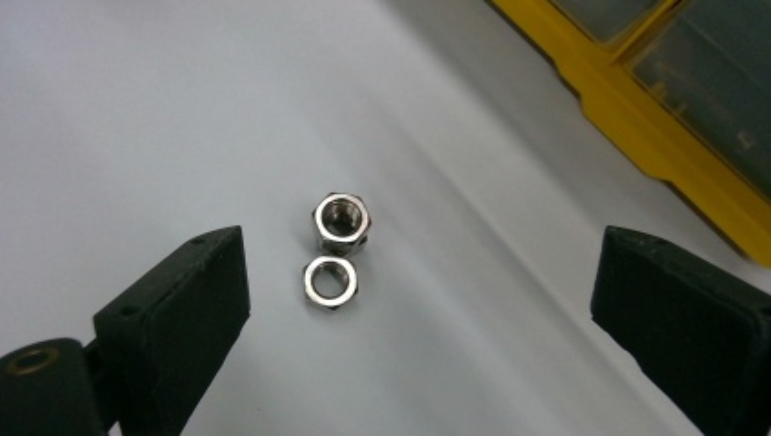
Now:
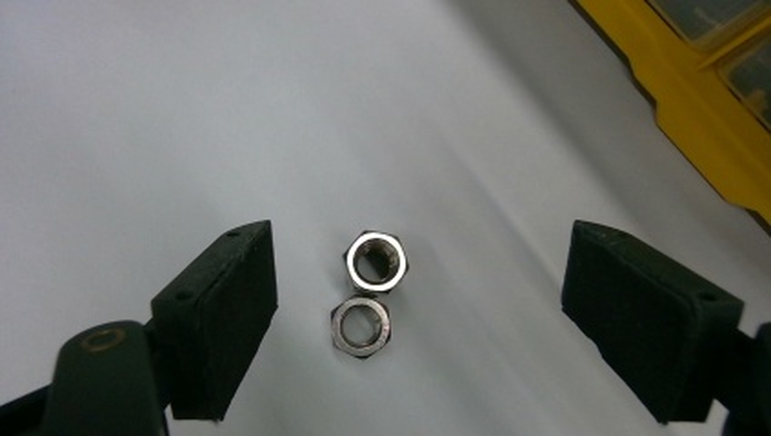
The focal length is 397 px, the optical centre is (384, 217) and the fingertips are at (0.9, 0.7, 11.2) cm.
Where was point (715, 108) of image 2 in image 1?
[626, 96]
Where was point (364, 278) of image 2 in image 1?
[332, 232]
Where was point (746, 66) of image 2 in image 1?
[648, 62]
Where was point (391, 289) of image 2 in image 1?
[356, 241]
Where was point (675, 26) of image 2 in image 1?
[585, 30]
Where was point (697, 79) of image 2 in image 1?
[609, 73]
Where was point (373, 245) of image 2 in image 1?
[339, 205]
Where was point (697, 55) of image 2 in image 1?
[605, 53]
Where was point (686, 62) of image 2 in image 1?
[598, 60]
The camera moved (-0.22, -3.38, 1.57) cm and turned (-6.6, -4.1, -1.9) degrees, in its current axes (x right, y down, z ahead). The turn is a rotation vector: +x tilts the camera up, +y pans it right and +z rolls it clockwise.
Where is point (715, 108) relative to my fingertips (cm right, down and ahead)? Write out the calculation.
Match in image 1: (626, 96)
Lens distortion: small
With the camera's turn undone = (626, 96) rotated by (6.6, 4.1, 1.9) degrees = (684, 46)
Disparity in y = 46 - 108 = -62 px
Pixels from centre = 46 - 217 = -171 px
Depth = (focal length * move down - pixels from centre * move ahead) / disparity = (397 * (-3.38) - (-171) * 1.57) / (-62) = (-1341.86 - (-268.47)) / (-62) = -1073.39 / (-62) = 17.3 cm
Right of the camera ~ 14.6 cm
Down from the camera ~ -4.9 cm
From the fingertips = (right, down, depth) - fingertips = (14.6, -4.9, 17.3) - (0.9, 0.7, 11.2) = (13.7, -5.6, 6.1) cm
Between the fingers? no
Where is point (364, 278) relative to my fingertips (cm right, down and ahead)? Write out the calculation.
Match in image 1: (332, 232)
Lens distortion: small
With the camera's turn undone = (332, 232) rotated by (6.6, 4.1, 1.9) degrees = (361, 185)
Disparity in y = 185 - 278 = -93 px
Pixels from centre = 185 - 217 = -32 px
Depth = (focal length * move down - pixels from centre * move ahead) / disparity = (397 * (-3.38) - (-32) * 1.57) / (-93) = (-1341.86 - (-50.24)) / (-93) = -1291.62 / (-93) = 13.9 cm
Right of the camera = (x - centre x) * depth / focal length = (364 - 384) * 13.9 / 397 = -0.7 cm
Down from the camera = (y - centre y) * depth / focal length = (278 - 217) * 13.9 / 397 = 2.1 cm
From the fingertips = (right, down, depth) - fingertips = (-0.7, 2.1, 13.9) - (0.9, 0.7, 11.2) = (-1.6, 1.4, 2.7) cm
Between the fingers? no
